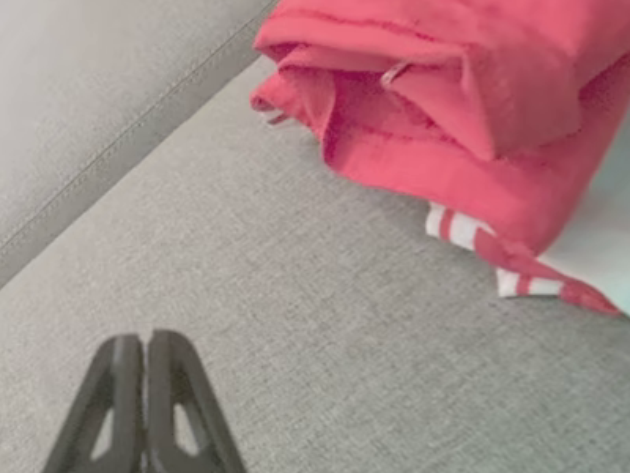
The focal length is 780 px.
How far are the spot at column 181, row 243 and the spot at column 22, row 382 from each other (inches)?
3.5 inches
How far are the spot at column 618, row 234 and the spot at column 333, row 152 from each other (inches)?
3.8 inches
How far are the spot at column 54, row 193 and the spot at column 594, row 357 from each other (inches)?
20.1 inches
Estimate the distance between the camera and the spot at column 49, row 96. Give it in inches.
27.6 inches
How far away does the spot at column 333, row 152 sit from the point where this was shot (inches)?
10.2 inches
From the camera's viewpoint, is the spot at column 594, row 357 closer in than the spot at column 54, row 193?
yes
